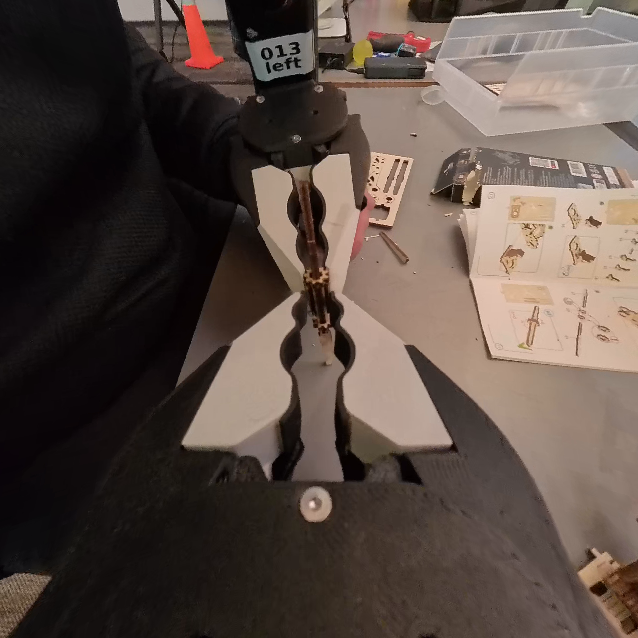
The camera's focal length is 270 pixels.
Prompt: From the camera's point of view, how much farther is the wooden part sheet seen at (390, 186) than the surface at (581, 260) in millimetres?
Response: 104 mm

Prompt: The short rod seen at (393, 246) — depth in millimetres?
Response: 288 mm

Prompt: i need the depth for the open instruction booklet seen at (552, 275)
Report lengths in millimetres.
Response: 258 mm

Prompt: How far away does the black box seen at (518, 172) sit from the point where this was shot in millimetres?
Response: 320 mm

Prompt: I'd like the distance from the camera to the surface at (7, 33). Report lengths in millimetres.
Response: 118 mm

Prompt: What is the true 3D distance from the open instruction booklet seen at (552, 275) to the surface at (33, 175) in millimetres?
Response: 391 mm

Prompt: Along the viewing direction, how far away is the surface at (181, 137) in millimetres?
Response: 255 mm

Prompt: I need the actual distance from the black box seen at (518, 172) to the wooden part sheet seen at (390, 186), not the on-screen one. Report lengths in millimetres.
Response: 148 mm

